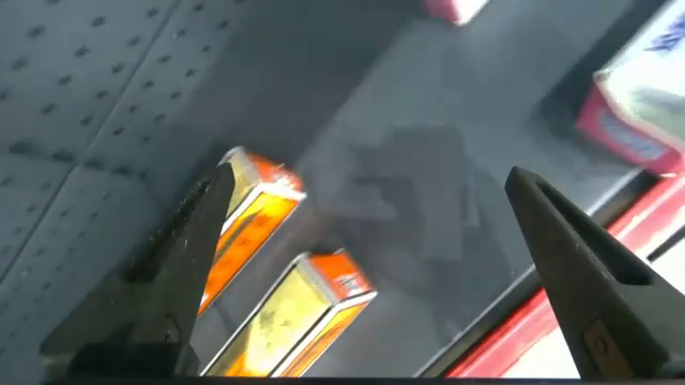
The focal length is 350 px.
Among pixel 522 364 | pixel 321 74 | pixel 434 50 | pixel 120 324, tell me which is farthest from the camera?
pixel 321 74

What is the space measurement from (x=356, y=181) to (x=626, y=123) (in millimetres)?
141

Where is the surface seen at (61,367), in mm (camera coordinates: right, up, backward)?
(-51, -31, -62)

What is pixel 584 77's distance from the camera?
0.174 metres

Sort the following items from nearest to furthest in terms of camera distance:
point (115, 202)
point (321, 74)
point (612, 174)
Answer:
point (612, 174), point (321, 74), point (115, 202)

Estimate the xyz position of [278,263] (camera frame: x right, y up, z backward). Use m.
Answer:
(-0.045, -0.046, -0.246)

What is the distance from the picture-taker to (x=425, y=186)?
20.5cm

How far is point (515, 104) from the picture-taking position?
0.618 feet

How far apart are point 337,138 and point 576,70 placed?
0.142 metres

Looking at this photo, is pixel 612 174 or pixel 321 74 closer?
pixel 612 174

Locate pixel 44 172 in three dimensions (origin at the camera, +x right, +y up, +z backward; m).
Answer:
(-0.236, 0.020, -0.272)

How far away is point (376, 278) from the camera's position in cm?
21.0

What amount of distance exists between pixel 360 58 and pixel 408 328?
0.181m

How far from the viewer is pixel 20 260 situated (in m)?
0.309

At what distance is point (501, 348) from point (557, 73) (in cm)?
14.6

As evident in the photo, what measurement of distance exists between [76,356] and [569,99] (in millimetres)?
214

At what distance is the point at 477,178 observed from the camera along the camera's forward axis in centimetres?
19.1

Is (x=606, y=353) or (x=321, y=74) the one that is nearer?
(x=606, y=353)

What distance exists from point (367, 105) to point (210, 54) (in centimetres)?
15.7

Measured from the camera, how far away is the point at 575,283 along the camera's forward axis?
3.49 inches

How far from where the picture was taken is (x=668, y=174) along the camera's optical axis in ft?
0.490

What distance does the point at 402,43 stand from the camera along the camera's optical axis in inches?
9.07

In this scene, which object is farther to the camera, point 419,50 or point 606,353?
point 419,50
